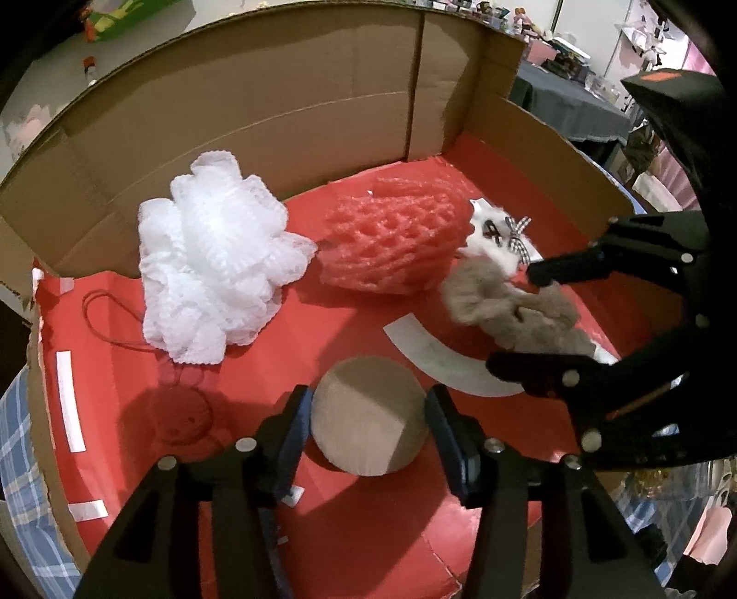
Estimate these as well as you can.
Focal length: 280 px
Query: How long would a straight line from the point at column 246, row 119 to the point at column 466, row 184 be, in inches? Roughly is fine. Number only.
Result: 7
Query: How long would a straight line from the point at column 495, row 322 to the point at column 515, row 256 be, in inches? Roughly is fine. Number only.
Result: 3
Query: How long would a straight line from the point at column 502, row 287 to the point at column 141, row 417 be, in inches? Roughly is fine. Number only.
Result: 8
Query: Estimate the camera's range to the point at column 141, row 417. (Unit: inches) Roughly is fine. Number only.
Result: 4
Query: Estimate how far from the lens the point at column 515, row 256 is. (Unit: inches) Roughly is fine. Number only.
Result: 7
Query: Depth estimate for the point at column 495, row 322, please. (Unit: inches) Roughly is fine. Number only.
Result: 5
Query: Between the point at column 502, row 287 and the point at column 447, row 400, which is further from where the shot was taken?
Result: point at column 502, row 287
